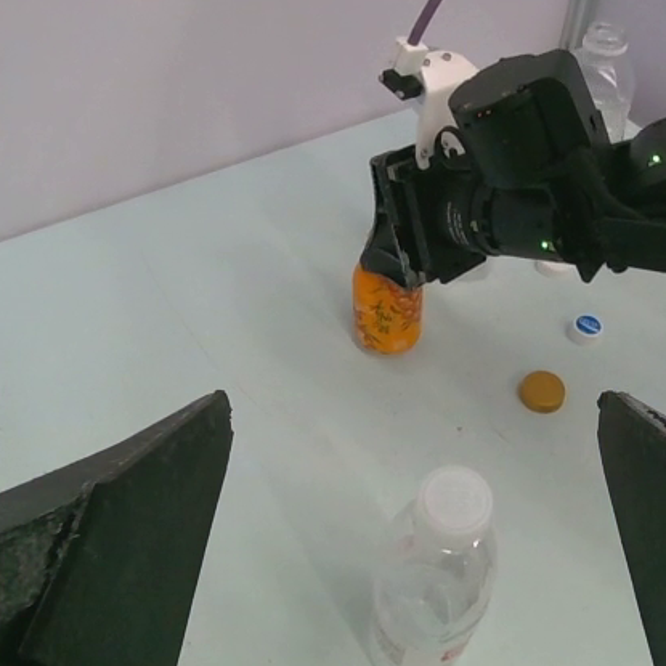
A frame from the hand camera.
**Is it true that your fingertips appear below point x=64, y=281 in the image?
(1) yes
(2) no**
1

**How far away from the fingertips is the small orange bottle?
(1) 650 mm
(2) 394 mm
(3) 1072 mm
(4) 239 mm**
2

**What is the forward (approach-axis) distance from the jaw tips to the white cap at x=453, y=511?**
24 mm

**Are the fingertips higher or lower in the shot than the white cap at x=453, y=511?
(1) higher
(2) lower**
1

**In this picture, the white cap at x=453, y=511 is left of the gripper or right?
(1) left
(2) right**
2

